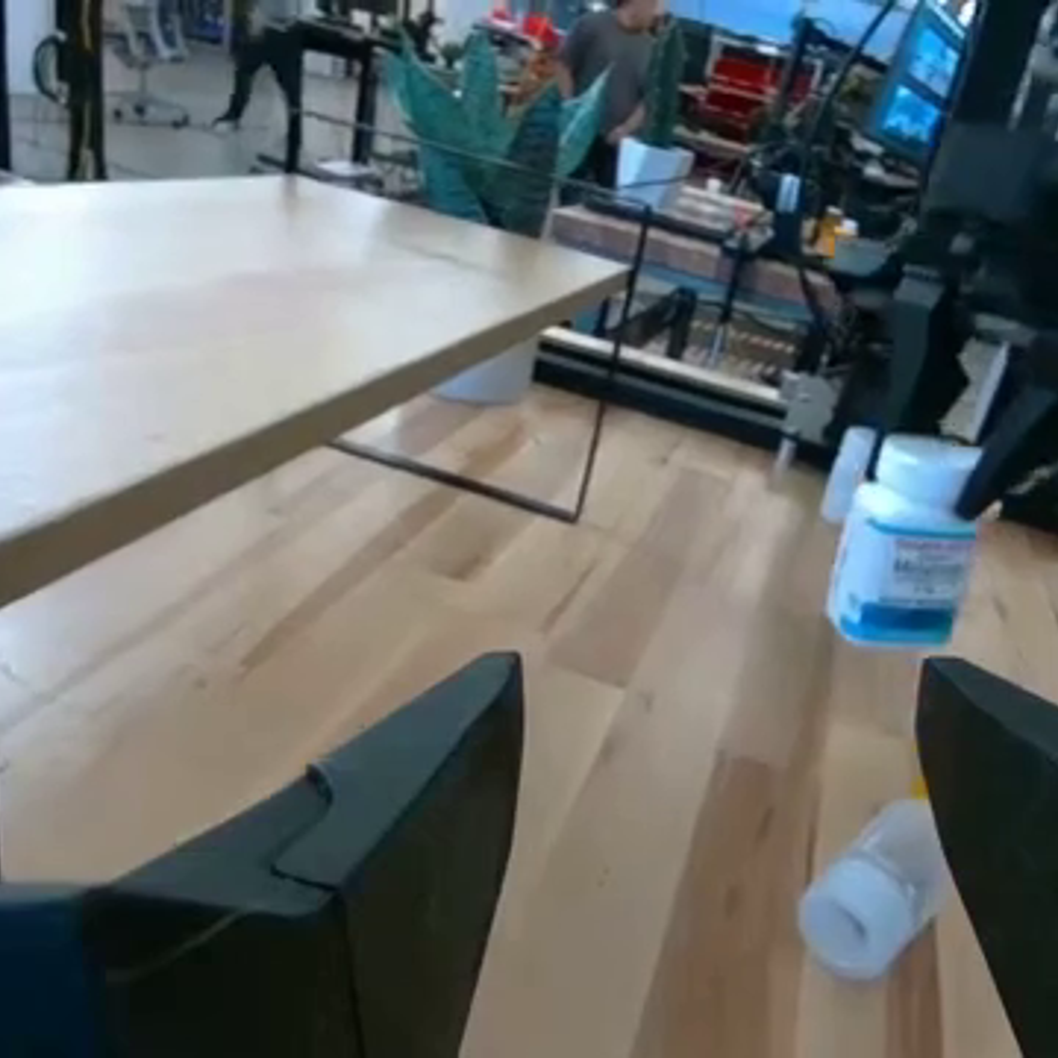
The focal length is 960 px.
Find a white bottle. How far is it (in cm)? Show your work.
Position in the image: (903, 556)
Endpoints: (883, 644), (934, 439)
Span in the image = √((934 − 883)² + (644 − 439)²) = 211 px
Real span ≈ 8.4 cm
Distance from the camera = focal length × real span ÷ span in the image = 960 × 8.4 ÷ 211 = 38.2 cm
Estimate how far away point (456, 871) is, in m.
0.079
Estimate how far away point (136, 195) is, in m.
0.379
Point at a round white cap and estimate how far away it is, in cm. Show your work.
Position in the image: (859, 906)
Endpoints: (817, 958), (896, 879)
Span in the image = √((896 − 817)² + (958 − 879)²) = 112 px
Real span ≈ 3.5 cm
Distance from the camera = focal length × real span ÷ span in the image = 960 × 3.5 ÷ 112 = 30.0 cm
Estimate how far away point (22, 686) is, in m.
0.328
